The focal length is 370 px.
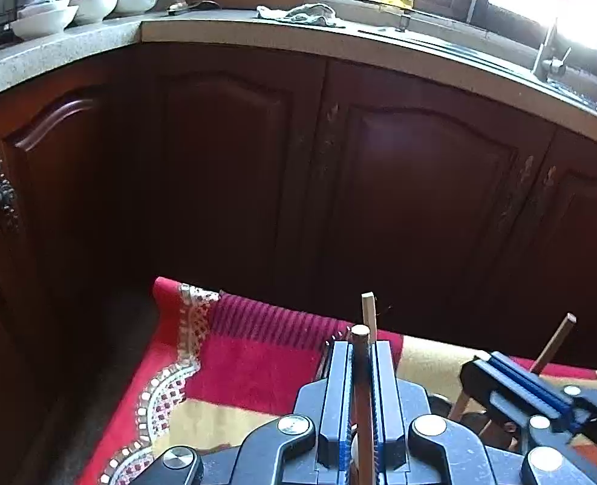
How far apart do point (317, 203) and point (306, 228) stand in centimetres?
6.5

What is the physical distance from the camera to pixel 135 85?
68.9 centimetres

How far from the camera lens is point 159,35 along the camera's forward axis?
61.7 cm

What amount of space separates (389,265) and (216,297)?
469 millimetres

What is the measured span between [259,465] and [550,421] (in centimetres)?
11.6

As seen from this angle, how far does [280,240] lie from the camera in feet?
2.668

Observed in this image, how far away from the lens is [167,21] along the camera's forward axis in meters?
0.597

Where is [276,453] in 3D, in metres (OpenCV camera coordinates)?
(-0.006, 0.044, 0.069)

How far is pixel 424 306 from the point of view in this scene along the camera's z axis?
80.0 centimetres

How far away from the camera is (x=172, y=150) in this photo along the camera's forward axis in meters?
0.760

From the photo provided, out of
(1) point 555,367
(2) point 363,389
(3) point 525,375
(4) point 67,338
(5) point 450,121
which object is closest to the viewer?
(2) point 363,389

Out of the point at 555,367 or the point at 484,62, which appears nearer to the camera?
the point at 555,367

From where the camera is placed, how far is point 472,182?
0.616m

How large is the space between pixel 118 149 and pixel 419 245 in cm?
67.0

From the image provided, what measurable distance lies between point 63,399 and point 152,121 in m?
0.630

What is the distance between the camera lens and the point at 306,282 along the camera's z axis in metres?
0.861

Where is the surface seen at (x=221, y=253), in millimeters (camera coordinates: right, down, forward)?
(-185, 26, 884)

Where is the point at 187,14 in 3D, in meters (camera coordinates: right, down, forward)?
(-0.280, -0.522, 0.722)

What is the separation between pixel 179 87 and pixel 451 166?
54.5 centimetres

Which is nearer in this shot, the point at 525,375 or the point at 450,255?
the point at 525,375

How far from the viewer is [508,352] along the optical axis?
0.801 metres

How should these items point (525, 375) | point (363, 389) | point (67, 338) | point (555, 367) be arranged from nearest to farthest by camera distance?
point (363, 389) → point (525, 375) → point (555, 367) → point (67, 338)

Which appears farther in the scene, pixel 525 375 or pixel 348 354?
pixel 525 375
